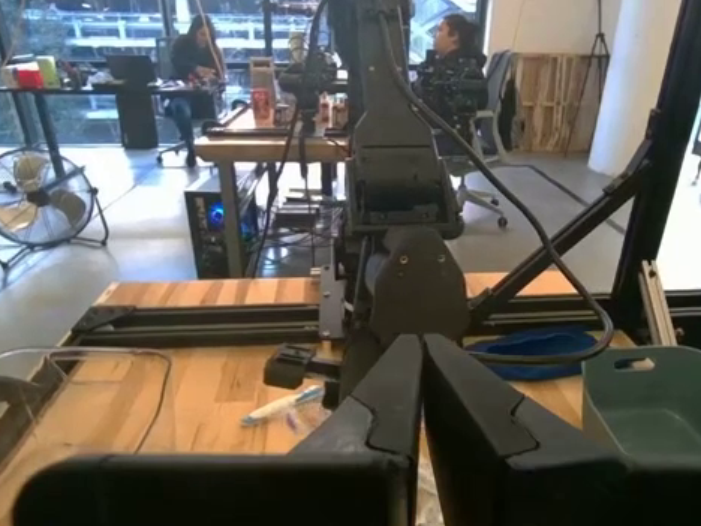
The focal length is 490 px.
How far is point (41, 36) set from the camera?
4161 millimetres

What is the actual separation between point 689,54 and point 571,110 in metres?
4.647

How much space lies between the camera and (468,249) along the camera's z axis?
2994 millimetres

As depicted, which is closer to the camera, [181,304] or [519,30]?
[181,304]

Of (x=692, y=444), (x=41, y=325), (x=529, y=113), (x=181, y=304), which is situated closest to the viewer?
(x=692, y=444)

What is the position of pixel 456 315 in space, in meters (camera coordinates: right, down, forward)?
(0.068, 0.033, 0.306)

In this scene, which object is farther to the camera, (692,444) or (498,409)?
(692,444)

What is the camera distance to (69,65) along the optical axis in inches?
150.28

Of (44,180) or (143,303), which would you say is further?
(44,180)

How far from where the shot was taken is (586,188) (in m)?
3.952

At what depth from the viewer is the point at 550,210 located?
357.7 centimetres

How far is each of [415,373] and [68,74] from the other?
452.0 centimetres

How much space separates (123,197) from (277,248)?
1831mm

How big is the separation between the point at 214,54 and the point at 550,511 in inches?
164.00

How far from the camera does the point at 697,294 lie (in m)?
0.702

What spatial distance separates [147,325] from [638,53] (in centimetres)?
453.2

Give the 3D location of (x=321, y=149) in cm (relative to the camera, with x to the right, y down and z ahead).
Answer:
(-9.5, -37.8, 162.8)

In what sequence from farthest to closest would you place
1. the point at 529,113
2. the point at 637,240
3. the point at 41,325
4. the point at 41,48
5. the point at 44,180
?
the point at 529,113 > the point at 41,48 > the point at 44,180 > the point at 41,325 > the point at 637,240

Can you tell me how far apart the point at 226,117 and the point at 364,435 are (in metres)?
2.303

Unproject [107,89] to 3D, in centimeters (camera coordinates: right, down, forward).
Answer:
(-180.0, -128.8, 371.2)

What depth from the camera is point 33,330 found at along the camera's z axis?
7.505ft

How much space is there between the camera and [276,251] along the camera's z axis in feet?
8.979

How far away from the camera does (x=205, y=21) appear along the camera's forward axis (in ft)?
12.433
